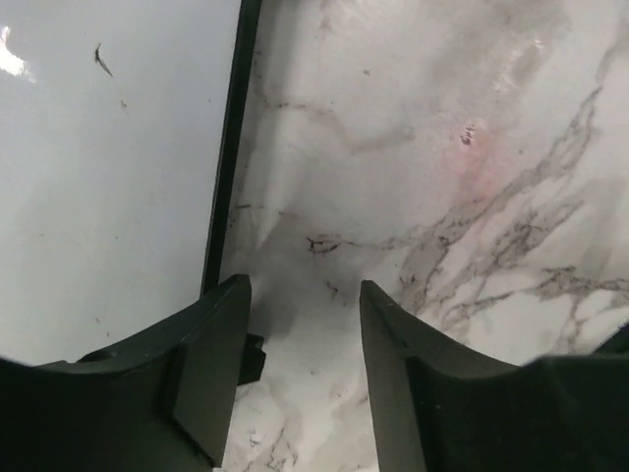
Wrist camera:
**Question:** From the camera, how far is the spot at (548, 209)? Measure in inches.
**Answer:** 5.9

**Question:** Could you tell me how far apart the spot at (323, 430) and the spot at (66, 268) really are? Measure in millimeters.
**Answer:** 141

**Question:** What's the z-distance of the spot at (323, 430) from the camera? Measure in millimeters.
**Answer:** 188

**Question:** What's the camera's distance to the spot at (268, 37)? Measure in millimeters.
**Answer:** 137

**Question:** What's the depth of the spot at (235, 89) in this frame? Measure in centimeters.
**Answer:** 14.2

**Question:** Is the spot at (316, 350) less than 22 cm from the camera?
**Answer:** yes

